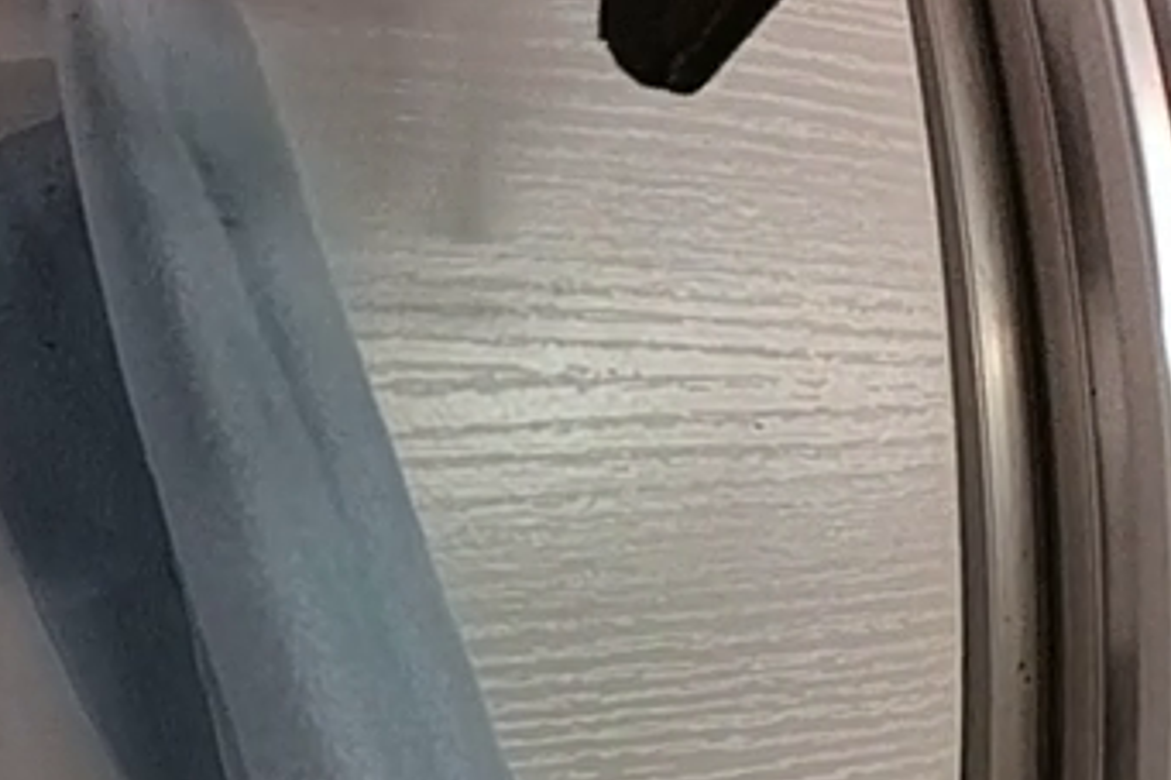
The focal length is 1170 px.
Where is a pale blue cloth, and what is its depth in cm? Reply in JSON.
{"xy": [156, 379], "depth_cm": 11.9}
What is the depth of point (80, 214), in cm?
13.2
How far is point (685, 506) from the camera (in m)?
0.14
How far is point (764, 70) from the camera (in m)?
0.15
